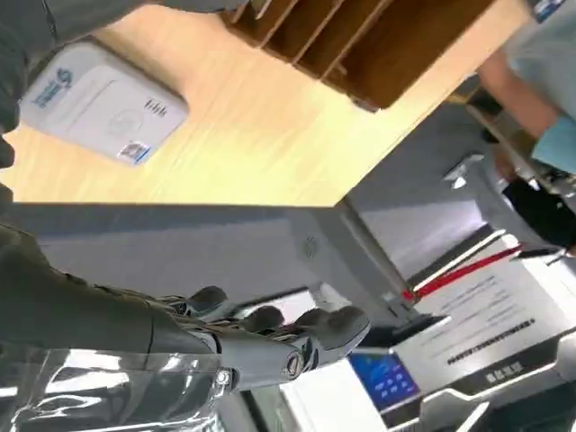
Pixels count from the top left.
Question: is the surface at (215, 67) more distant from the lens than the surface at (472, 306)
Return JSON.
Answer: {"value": false}

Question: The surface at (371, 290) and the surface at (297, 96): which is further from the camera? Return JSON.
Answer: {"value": "surface at (371, 290)"}

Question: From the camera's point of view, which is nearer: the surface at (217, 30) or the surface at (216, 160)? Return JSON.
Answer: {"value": "surface at (217, 30)"}

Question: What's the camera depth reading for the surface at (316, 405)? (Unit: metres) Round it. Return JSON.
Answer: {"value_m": 3.16}

